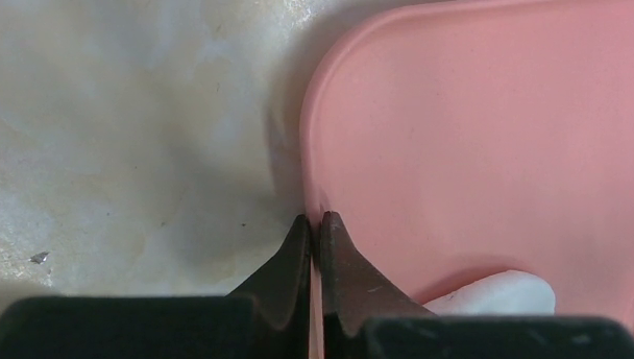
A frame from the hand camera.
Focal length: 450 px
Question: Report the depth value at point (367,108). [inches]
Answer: Its depth is about 5.6 inches.

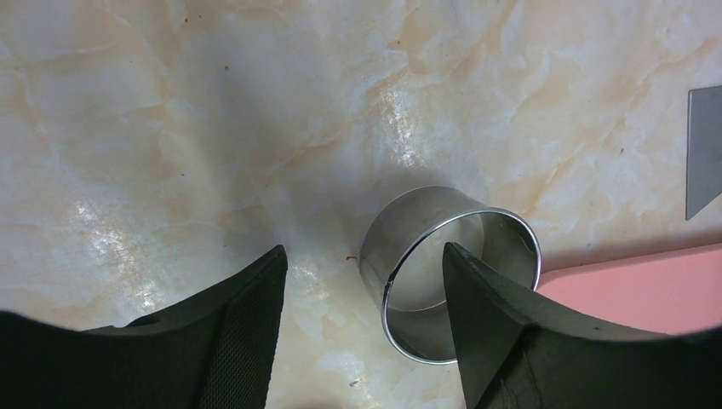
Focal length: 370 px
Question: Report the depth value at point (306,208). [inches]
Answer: Its depth is about 5.9 inches.

